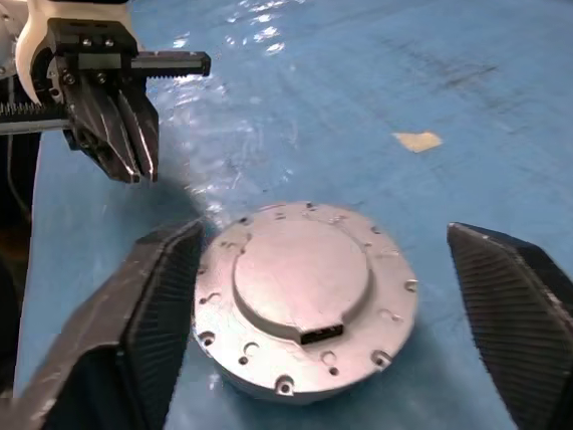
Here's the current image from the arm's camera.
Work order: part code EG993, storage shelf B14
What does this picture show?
A round silver metal part sits on a blue surface between the dark fingers of a gripper, with another robot gripper at the upper left.
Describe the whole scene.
A blue, slightly shiny work surface fills most of the view, with a small tan scrap lying on it. Two dark gripper fingers reach in from the lower left and the right, on either side of a metal part with holes around its rim. At the upper left, a second gripper with black jaws and toothed bars hangs over the surface.
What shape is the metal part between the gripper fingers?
Round, like a disc
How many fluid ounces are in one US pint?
16 fluid ounces
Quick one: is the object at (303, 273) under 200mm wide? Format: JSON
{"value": true}
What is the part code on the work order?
EG993
